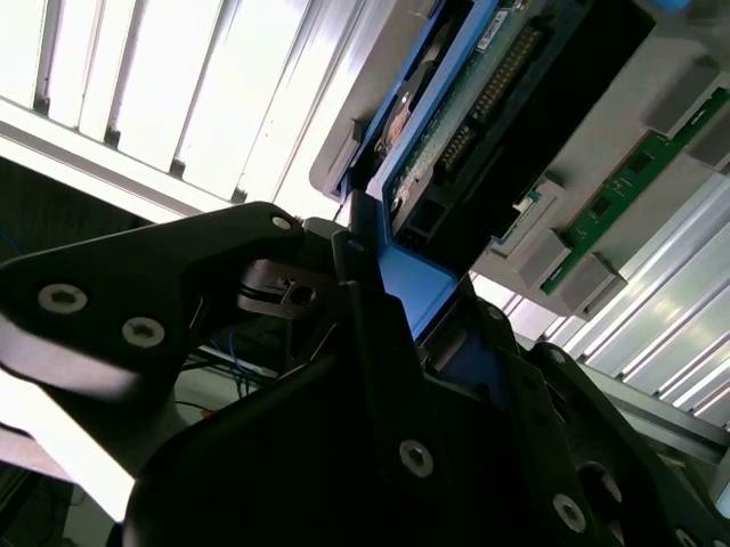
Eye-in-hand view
How far does the camera sit from pixel [61, 43]? Measure in centimeters. Answer: Approx. 23.8 centimetres
Verify: pixel [169, 173] has smaller depth from the camera than pixel [430, 292]. Answer: No
Is pixel [250, 448] in front of pixel [48, 50], as seen from the camera? Answer: Yes
Please tell me the depth of pixel [436, 309] as seen from the camera. Measure in centimeters. Answer: Approx. 12.8 centimetres
